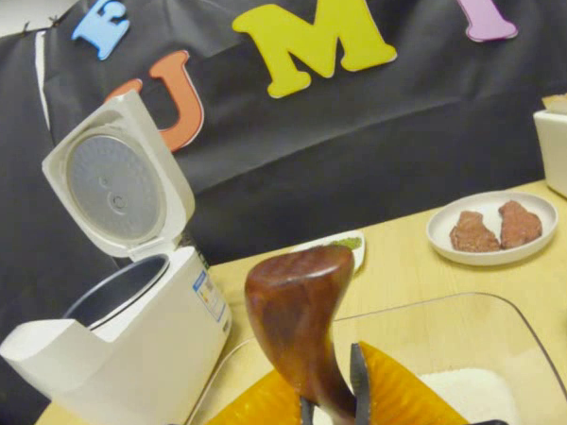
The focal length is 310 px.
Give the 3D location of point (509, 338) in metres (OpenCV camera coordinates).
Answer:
(0.210, 0.133, 0.203)

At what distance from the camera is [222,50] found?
68.3 centimetres

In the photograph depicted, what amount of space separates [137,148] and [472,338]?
0.447 meters

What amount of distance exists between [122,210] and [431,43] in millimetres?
755

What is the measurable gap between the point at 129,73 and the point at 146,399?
914 millimetres

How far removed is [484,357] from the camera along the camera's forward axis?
0.201 meters

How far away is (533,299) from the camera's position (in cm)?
23.1

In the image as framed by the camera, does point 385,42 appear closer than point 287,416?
No

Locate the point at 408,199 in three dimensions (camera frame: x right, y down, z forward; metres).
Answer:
(0.321, -0.041, 0.740)

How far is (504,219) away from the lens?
1.225ft

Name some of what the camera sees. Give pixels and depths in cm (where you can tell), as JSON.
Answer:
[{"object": "wooden spoon", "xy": [300, 314], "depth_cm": 7.9}, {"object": "clear rice container", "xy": [532, 362]}]

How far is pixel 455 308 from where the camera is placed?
0.283 metres

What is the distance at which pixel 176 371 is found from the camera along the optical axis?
26.4cm

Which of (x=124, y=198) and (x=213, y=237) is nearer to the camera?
(x=124, y=198)

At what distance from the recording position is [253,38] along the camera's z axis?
25.91 inches

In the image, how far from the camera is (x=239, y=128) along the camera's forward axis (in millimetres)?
767

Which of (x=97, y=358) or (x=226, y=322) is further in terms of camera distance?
(x=226, y=322)

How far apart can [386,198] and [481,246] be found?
0.412 metres
